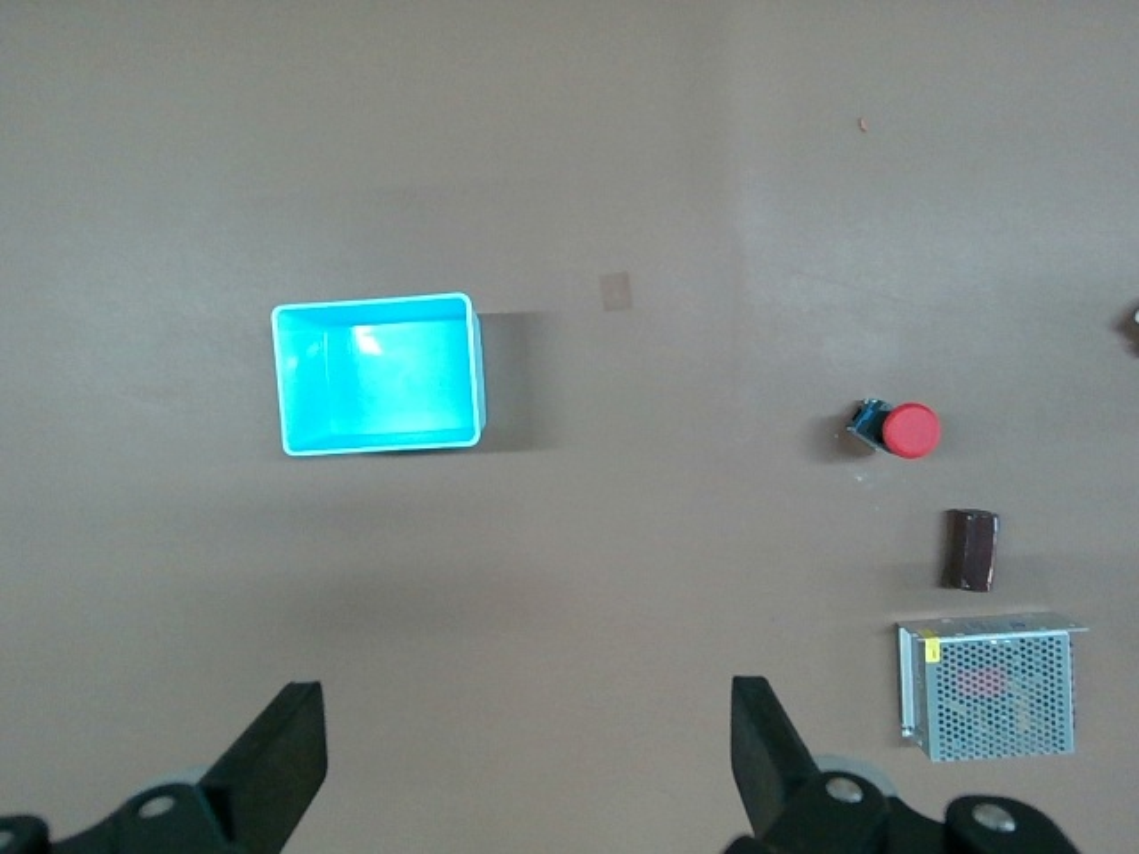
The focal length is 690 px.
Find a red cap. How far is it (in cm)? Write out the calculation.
Location: (912, 431)
Endpoints: (911, 402), (911, 458)
Span in the image = 458 − 402 = 56 px
Real span ≈ 3.8 cm
Depth = focal length × real span ÷ span in the image = 690 × 3.8 ÷ 56 = 46.8 cm
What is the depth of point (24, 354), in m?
0.570
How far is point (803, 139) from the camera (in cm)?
53.3
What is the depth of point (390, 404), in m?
0.562
